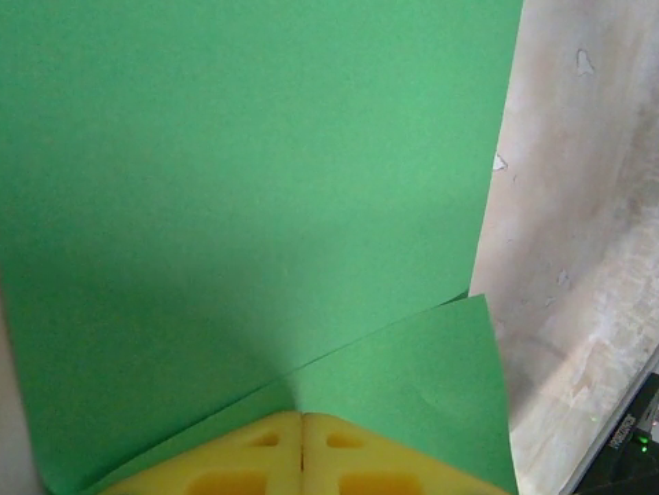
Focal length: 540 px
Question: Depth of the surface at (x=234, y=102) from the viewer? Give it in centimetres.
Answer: Its depth is about 6.8 centimetres.

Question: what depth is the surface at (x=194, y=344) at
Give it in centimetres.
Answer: It's about 7.3 centimetres away.

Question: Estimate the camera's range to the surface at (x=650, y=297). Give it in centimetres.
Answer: It's roughly 34.1 centimetres from the lens.

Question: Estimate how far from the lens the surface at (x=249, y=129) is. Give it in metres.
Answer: Around 0.071 metres.

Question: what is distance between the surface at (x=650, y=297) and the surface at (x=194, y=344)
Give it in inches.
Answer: Straight line: 13.5 inches.

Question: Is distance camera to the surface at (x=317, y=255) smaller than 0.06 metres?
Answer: No.

